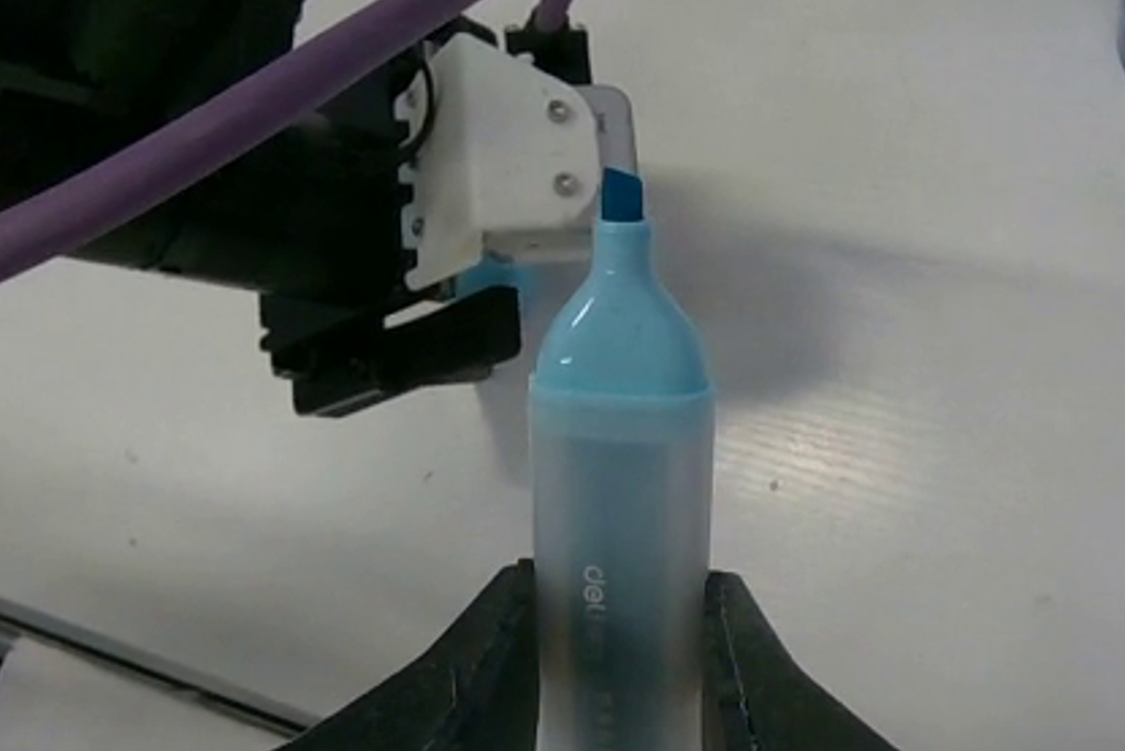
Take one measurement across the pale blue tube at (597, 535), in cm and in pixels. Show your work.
Actual span ≈ 2.3 cm
Edge pixels: (535, 535), (708, 535)
Span in pixels = 708 - 535 = 173 px
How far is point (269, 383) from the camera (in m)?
0.472
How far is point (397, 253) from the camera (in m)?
0.311
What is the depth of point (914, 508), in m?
0.368
